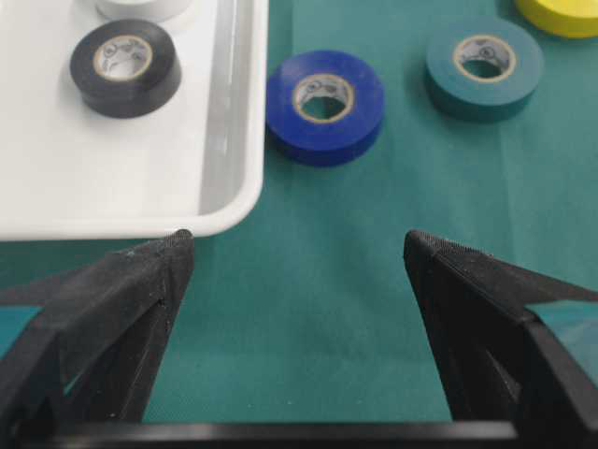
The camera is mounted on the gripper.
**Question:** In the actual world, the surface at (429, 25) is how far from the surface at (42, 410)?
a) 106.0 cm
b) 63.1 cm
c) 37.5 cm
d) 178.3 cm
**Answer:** c) 37.5 cm

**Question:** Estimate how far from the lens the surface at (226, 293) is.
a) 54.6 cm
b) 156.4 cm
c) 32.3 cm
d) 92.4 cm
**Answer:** c) 32.3 cm

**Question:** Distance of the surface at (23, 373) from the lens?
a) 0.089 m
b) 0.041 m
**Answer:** a) 0.089 m

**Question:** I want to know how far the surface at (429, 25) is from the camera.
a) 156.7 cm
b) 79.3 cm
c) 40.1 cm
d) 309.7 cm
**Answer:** c) 40.1 cm

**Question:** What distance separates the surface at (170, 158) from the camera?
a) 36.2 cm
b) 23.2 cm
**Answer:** a) 36.2 cm

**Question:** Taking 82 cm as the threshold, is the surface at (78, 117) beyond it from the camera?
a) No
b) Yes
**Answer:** a) No

